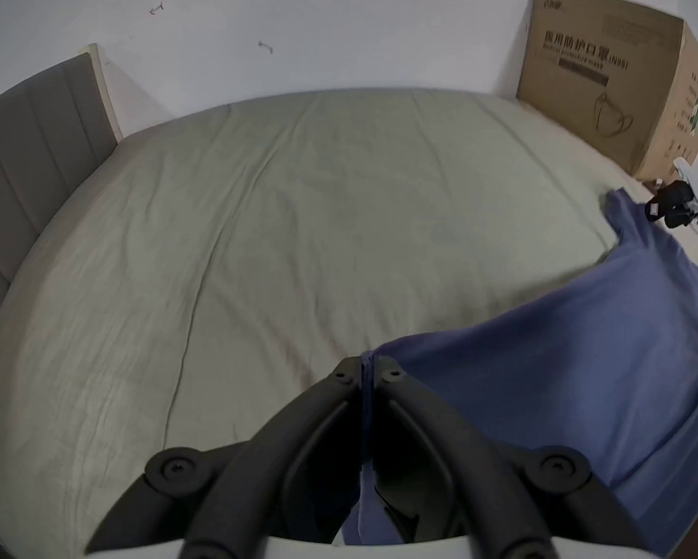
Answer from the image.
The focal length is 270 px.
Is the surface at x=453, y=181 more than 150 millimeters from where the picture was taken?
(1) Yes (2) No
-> 1
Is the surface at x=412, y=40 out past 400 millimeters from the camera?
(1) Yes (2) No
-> 1
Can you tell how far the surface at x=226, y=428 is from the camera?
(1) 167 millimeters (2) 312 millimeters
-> 1
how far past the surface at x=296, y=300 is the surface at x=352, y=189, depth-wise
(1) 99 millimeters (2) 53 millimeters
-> 1
